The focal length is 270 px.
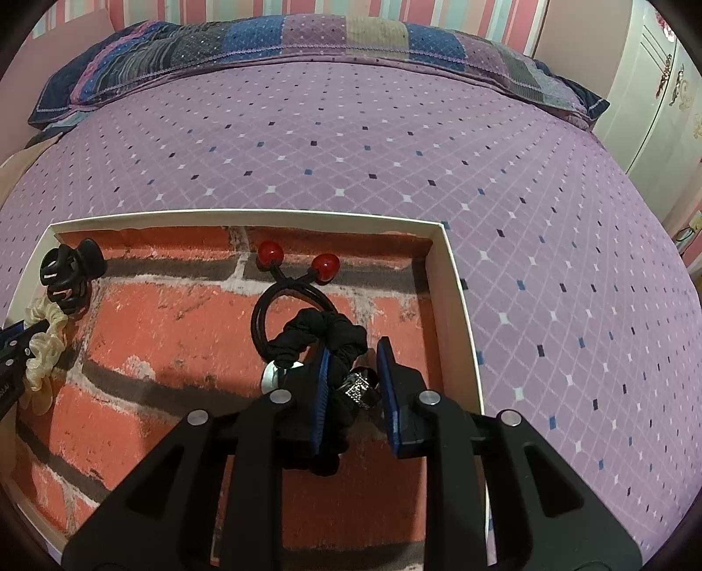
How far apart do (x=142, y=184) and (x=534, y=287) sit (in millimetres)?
361

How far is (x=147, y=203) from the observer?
0.599 ft

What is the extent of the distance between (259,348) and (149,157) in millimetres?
277

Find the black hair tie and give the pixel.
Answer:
(281,303)

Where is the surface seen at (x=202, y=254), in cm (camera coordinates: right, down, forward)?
(-9.7, -1.7, 15.8)

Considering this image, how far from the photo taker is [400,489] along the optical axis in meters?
0.098

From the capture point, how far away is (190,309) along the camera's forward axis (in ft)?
0.452

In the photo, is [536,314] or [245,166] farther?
[245,166]

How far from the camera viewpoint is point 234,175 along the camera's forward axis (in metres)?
0.206

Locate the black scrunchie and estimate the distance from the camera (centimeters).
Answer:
(324, 337), 12.1 centimeters

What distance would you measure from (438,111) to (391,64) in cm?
32.6

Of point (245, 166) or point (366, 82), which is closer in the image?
point (245, 166)

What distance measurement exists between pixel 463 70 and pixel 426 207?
66.0 cm

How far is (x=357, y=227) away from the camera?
0.151 m

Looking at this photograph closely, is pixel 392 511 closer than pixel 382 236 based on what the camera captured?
Yes

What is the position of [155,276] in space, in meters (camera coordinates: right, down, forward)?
(-0.129, -0.002, 0.146)

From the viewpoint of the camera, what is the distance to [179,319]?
5.26 inches

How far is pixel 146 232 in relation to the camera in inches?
5.72

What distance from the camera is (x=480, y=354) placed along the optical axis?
141 millimetres
